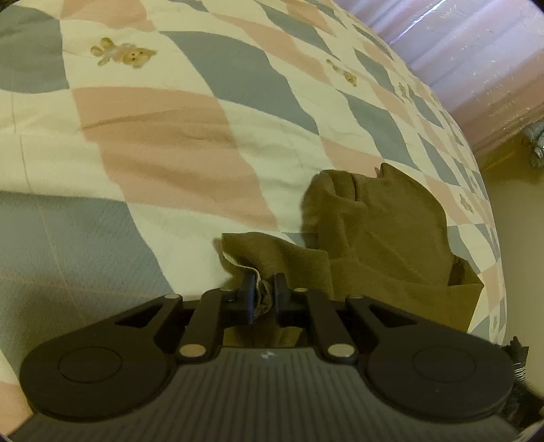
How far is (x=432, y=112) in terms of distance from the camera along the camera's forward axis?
2.274ft

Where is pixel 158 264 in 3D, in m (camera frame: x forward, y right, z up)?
(0.139, -0.065, -0.032)

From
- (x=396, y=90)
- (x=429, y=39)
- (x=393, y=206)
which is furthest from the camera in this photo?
(x=429, y=39)

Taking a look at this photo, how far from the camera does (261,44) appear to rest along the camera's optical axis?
28.3cm

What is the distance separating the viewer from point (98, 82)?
147mm

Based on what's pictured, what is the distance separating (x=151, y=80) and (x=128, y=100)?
3.2 centimetres

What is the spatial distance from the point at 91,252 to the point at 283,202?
0.503ft

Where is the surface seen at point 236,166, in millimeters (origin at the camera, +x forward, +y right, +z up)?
(196, -25, 36)

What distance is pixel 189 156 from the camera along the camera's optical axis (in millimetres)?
174

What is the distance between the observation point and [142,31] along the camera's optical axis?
0.616ft

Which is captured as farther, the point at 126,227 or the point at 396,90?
the point at 396,90

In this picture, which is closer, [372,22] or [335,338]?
[335,338]

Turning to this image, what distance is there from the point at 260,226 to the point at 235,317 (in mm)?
109

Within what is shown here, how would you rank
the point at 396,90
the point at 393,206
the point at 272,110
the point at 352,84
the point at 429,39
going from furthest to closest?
the point at 429,39, the point at 396,90, the point at 352,84, the point at 393,206, the point at 272,110

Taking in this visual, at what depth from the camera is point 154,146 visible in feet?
0.527

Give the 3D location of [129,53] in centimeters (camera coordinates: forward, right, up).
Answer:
(17.1, -12.8, 14.5)

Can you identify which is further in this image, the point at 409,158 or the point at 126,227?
the point at 409,158

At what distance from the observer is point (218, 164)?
0.615 feet

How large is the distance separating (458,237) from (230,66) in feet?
1.687

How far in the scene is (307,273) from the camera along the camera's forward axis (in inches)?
6.34

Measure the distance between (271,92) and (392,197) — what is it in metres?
0.203

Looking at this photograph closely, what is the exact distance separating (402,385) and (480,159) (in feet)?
7.208

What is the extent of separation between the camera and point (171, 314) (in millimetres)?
77
